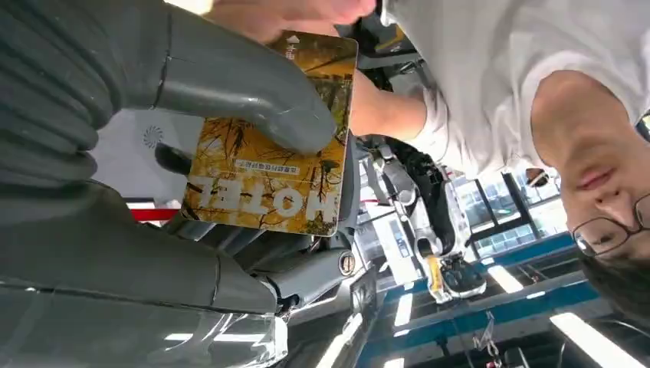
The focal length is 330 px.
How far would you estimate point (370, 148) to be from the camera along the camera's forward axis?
6.153 ft

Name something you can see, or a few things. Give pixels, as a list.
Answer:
- card (268,152)

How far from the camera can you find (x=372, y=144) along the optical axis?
187.9 cm
